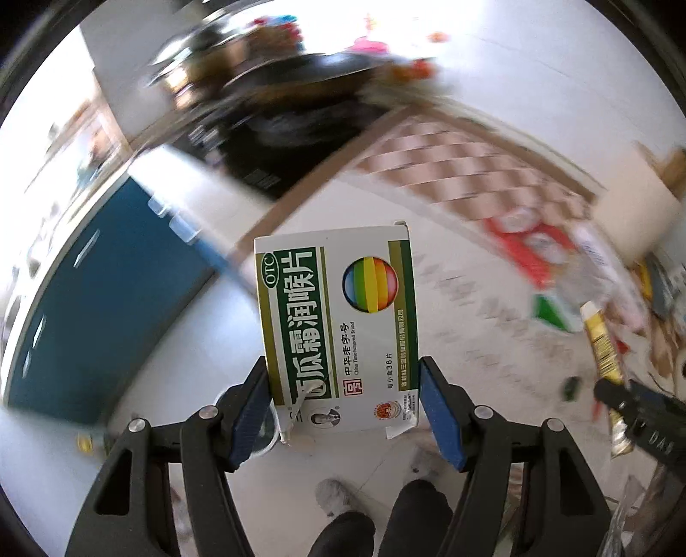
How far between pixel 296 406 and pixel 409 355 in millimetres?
54

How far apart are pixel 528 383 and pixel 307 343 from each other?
11.70 inches

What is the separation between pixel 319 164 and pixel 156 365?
4.408 feet

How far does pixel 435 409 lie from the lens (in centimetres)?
8.2

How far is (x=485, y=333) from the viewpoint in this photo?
27.8 cm

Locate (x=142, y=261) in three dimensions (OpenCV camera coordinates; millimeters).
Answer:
(-842, -114, 838)

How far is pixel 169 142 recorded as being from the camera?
0.610 metres

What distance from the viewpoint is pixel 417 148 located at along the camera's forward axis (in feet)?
1.446

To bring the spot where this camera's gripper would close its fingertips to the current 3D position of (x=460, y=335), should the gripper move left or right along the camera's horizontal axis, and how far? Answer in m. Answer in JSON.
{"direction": "right", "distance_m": 0.141}

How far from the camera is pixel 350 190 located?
398mm

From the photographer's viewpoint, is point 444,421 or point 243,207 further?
point 243,207

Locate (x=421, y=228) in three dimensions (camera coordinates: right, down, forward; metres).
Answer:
(0.114, -0.088, 0.354)

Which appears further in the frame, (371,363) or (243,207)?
(243,207)

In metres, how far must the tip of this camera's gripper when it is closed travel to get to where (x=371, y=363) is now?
0.028

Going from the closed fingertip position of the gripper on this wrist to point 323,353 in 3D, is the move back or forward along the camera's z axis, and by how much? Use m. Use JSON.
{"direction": "back", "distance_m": 0.026}

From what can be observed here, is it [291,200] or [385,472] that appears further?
[385,472]

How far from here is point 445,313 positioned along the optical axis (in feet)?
0.968

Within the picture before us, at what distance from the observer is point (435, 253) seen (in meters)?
0.333

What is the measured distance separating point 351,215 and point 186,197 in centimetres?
37.3

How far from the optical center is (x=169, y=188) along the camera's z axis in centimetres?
49.0

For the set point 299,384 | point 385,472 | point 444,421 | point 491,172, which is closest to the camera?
point 444,421

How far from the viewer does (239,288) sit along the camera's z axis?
122.4cm

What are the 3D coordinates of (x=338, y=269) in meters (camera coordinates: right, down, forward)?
(-0.002, -0.008, 0.103)

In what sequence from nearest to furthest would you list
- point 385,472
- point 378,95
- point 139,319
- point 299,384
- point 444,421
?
1. point 444,421
2. point 299,384
3. point 378,95
4. point 385,472
5. point 139,319

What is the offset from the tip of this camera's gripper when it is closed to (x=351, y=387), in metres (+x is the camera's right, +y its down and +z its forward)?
(0.004, 0.008, -0.025)

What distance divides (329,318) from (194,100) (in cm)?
81.1

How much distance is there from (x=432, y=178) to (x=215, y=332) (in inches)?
45.42
